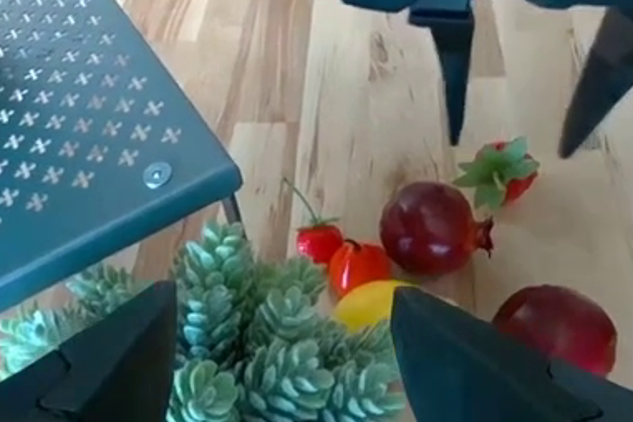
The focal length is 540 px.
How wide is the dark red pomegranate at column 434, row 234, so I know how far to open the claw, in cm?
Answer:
Something like 5.6 centimeters.
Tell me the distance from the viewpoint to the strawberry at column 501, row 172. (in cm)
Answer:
I'd say 29.6 centimeters.
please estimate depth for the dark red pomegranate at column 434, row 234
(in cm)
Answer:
Somewhere near 26.7 centimeters.
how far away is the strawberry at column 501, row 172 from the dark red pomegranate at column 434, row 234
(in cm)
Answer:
Approximately 6.6 centimeters.
